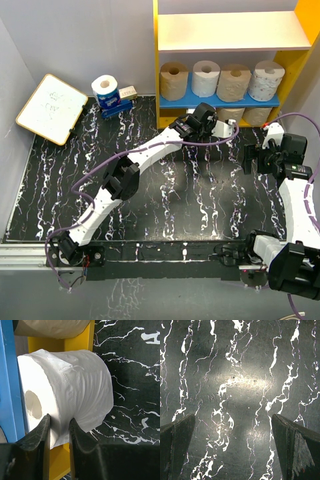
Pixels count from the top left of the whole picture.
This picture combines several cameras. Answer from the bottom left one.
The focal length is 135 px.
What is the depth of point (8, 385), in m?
0.15
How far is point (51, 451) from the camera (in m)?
0.33
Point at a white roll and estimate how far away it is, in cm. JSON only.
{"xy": [71, 392], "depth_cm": 13.1}
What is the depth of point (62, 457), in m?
0.31
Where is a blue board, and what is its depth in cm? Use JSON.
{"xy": [6, 371], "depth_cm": 14.4}
